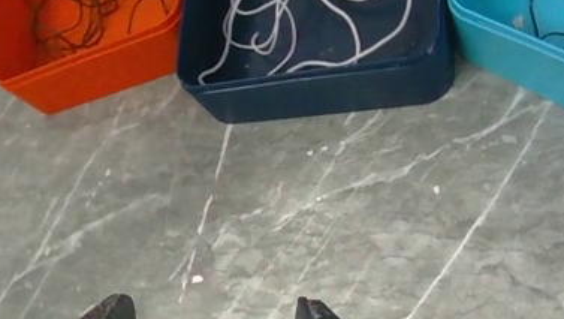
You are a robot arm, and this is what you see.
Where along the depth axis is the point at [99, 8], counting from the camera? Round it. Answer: 23 in
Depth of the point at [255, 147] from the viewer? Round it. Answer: 19 in
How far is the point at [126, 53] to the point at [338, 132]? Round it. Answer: 7 in
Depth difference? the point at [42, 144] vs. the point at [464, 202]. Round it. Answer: 6 in
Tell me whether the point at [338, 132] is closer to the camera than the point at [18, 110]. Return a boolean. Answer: true
